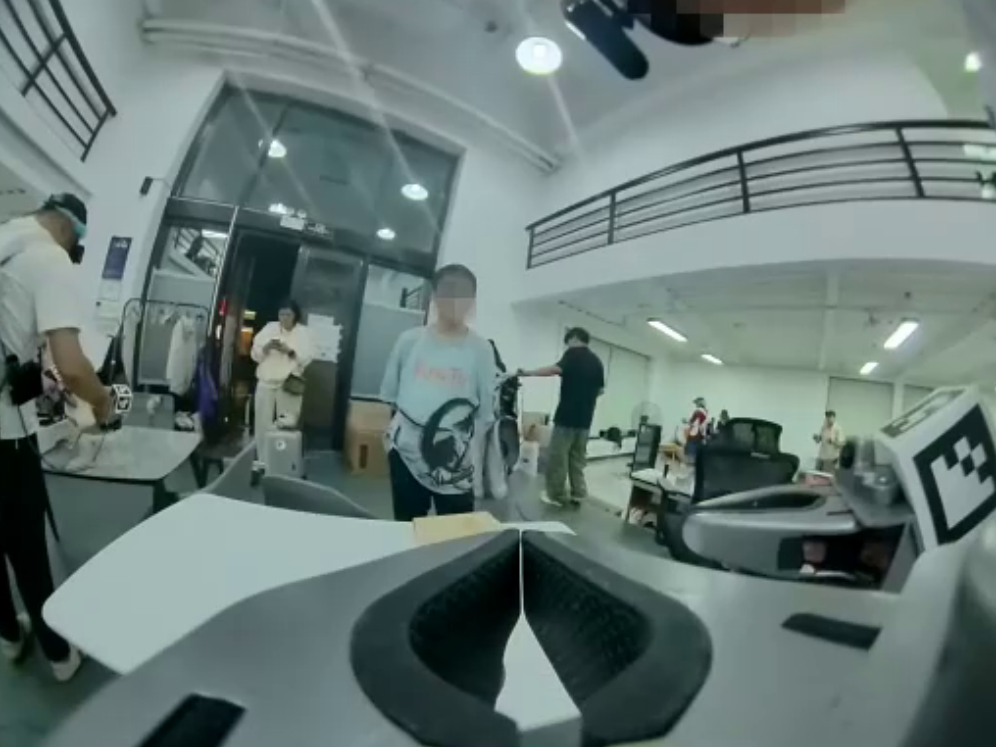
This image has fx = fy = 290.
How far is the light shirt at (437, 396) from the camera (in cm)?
117.7
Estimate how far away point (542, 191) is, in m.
4.217
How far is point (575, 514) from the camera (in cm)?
279.9
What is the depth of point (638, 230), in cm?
285.1
